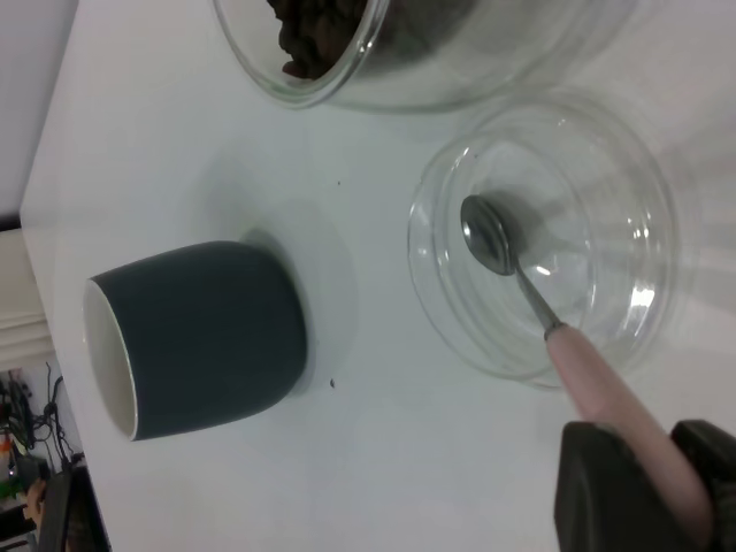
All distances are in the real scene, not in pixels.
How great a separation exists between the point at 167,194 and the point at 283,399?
168mm

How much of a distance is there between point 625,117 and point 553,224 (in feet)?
0.13

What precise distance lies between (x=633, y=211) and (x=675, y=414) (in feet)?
0.19

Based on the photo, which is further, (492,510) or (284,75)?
(492,510)

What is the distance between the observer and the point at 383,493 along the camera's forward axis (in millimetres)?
326

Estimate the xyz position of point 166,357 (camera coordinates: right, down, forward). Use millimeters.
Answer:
(-85, 32, 304)

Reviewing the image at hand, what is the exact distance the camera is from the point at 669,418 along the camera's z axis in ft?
0.64

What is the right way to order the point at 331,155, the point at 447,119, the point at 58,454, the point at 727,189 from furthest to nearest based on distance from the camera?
the point at 58,454, the point at 331,155, the point at 447,119, the point at 727,189

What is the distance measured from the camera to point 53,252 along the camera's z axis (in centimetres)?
78.6

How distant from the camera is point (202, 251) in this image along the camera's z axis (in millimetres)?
351

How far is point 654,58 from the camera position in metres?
0.18

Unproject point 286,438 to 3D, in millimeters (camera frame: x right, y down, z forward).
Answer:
(-43, 89, 397)

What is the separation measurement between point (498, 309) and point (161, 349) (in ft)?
0.49

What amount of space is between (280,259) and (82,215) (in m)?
0.37

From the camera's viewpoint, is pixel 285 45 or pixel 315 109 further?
pixel 315 109

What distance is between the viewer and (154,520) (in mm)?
670

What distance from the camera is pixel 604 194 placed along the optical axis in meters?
0.20

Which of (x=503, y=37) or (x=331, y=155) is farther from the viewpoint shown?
(x=331, y=155)

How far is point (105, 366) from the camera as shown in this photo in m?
0.36

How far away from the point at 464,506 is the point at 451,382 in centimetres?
5.2

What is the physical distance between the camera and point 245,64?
18.4cm

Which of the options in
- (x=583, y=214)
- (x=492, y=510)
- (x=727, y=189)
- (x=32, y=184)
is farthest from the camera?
(x=32, y=184)

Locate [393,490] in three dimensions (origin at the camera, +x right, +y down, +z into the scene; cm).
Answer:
(1.4, 9.5, 31.9)
